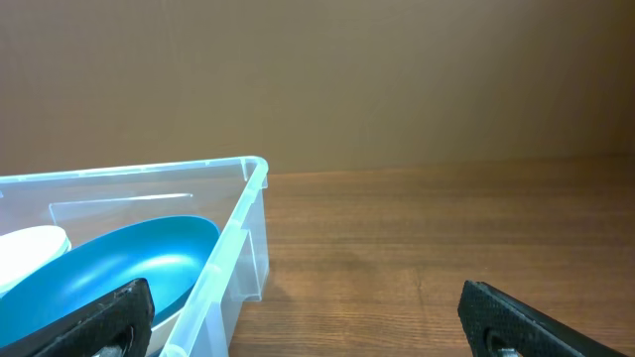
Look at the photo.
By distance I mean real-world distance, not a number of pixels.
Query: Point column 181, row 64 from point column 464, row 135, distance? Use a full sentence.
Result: Going straight from point column 181, row 64 to point column 464, row 135 covers 0.530 m.
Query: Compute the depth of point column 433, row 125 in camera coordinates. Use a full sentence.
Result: The camera sees point column 433, row 125 at a depth of 0.586 m.
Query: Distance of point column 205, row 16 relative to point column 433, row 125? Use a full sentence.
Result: distance from point column 433, row 125 to point column 205, row 16 is roughly 0.437 m
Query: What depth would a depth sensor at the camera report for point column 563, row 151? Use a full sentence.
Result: Point column 563, row 151 lies at roughly 0.588 m from the camera.
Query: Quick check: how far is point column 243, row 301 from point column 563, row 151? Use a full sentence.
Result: The real-world distance between point column 243, row 301 and point column 563, row 151 is approximately 0.614 m.
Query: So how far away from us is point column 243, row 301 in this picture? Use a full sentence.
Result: From the lens, point column 243, row 301 is about 0.350 m away.
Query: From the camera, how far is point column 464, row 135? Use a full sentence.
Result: Point column 464, row 135 lies at roughly 0.590 m from the camera.
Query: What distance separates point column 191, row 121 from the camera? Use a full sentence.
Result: The photo places point column 191, row 121 at a depth of 0.621 m.
